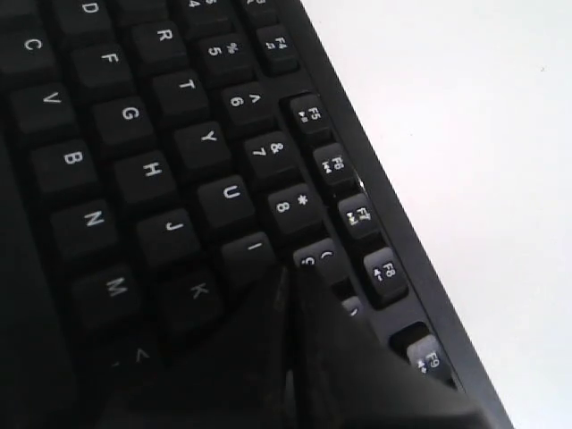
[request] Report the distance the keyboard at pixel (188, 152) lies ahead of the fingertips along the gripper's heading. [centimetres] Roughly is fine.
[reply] approx. 3 centimetres
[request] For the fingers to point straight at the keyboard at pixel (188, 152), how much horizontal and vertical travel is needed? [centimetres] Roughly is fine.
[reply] 3 centimetres left / 4 centimetres up
